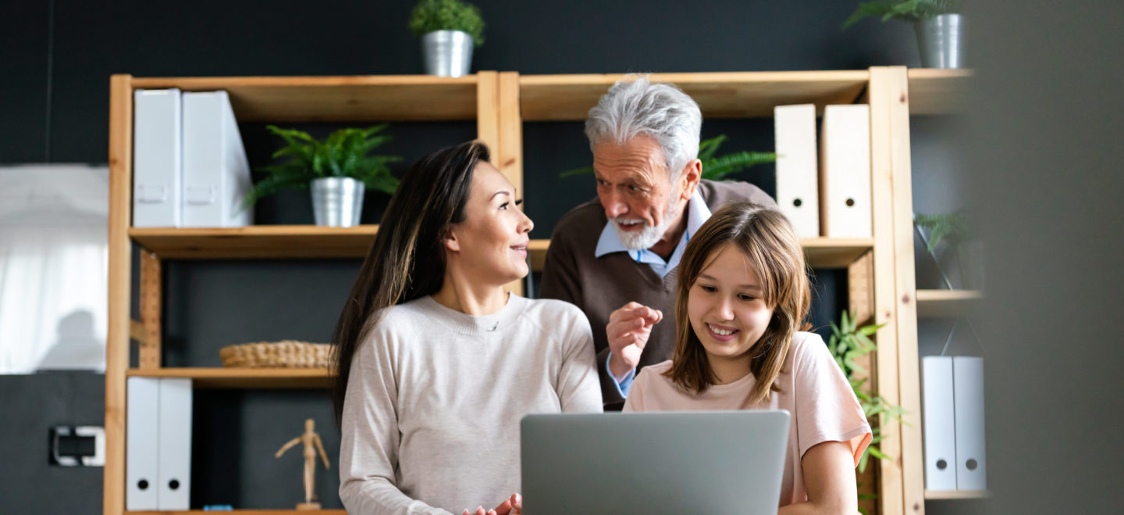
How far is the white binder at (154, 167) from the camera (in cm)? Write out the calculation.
Edges: (157, 89), (157, 227)
Real size ~ 38.9 cm
Size in the image = 227 - 89 = 138 px
Focal length ~ 970 px
Depth = focal length * real size / size in the image = 970 * 38.9 / 138 = 273.4 cm
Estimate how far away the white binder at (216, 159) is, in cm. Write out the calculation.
Edges: (216, 91), (216, 228)
Real size ~ 39.1 cm
Size in the image = 228 - 91 = 137 px
Depth = focal length * real size / size in the image = 970 * 39.1 / 137 = 276.8 cm
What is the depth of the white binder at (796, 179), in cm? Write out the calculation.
Edges: (796, 104), (799, 238)
Real size ~ 37.9 cm
Size in the image = sqrt((799 - 796)**2 + (238 - 104)**2) = 134 px
Depth = focal length * real size / size in the image = 970 * 37.9 / 134 = 274.4 cm
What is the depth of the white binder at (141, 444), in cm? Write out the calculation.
Edges: (143, 378), (141, 509)
Real size ~ 36.9 cm
Size in the image = sqrt((143 - 141)**2 + (509 - 378)**2) = 131 px
Depth = focal length * real size / size in the image = 970 * 36.9 / 131 = 273.2 cm
